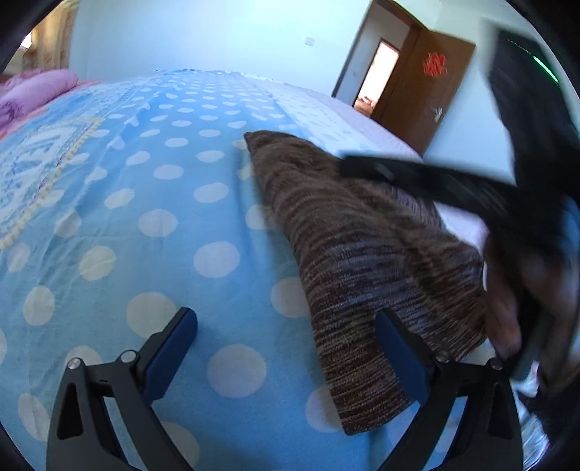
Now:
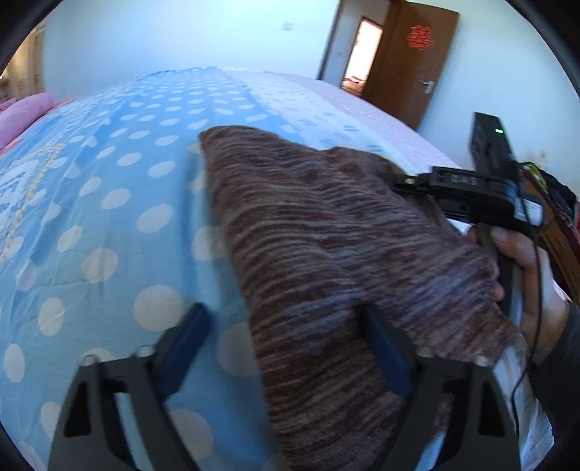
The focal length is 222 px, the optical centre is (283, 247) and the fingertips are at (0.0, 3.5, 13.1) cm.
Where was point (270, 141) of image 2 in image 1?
[307, 148]
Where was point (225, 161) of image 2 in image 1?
[274, 160]
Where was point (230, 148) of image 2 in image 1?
[277, 150]
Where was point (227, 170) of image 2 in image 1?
[276, 165]
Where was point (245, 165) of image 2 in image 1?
[289, 164]
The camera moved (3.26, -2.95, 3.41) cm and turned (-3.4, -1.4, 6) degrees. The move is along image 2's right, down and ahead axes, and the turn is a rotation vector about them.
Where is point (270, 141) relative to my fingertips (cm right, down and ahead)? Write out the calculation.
Same point in image 1: (307, 148)
Lens distortion: too large to triangulate
Depth ≈ 17.1 cm
Right of the camera ≈ -1.1 cm
Down from the camera ≈ -8.9 cm
Offset = (right, down, depth) - fingertips = (-1.1, -8.9, 17.1) - (0.0, 3.5, 13.1) = (-1.1, -12.4, 4.0) cm
Between the fingers? no
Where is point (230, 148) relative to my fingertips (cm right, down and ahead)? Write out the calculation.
Same point in image 1: (277, 150)
Lens distortion: too large to triangulate
Depth ≈ 15.3 cm
Right of the camera ≈ -4.0 cm
Down from the camera ≈ -7.5 cm
Offset = (right, down, depth) - fingertips = (-4.0, -7.5, 15.3) - (0.0, 3.5, 13.1) = (-4.0, -11.0, 2.2) cm
Between the fingers? no
